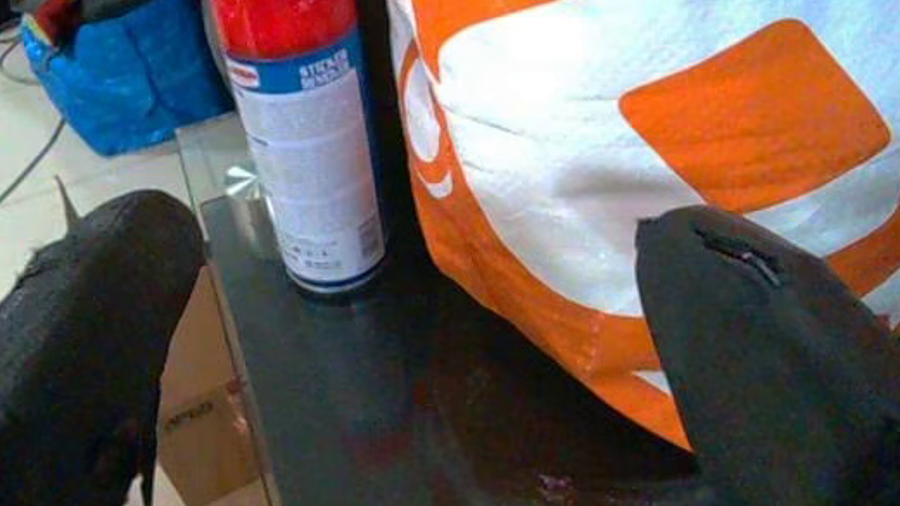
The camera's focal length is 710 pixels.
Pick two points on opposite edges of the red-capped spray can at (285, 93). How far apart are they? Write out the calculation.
True span: about 5.6 cm
Opposite edges: (237, 105), (365, 75)
Apparent span = sqrt((365 - 237)^2 + (105 - 75)^2) = 131 px
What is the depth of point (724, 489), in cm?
7.8
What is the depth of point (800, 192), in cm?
19.6
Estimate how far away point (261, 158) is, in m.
0.32
